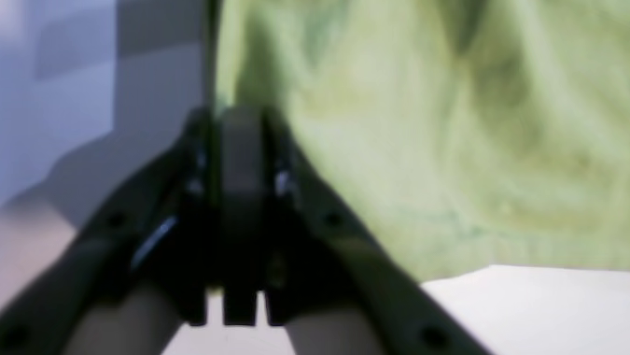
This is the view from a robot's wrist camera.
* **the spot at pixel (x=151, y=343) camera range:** 9cm.
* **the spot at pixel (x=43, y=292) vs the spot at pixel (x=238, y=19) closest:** The spot at pixel (x=43, y=292).
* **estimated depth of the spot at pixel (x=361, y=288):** 7cm.
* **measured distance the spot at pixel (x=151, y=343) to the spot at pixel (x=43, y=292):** 3cm.
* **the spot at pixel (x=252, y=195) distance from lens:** 9cm.
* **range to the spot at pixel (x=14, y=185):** 12cm.
